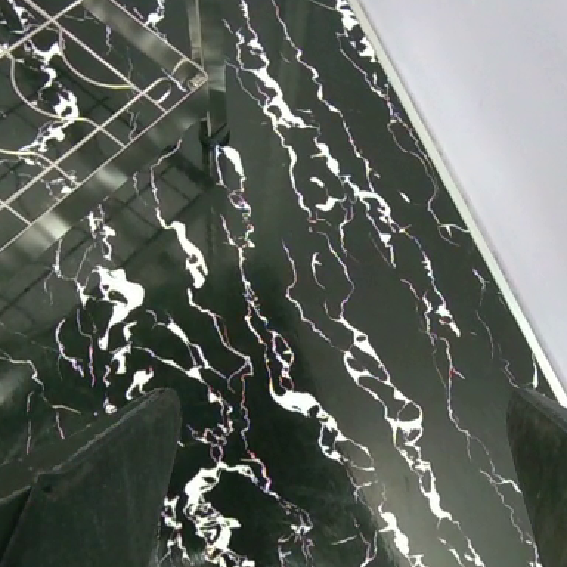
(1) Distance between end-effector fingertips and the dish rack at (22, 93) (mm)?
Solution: Roughly 405 millimetres.
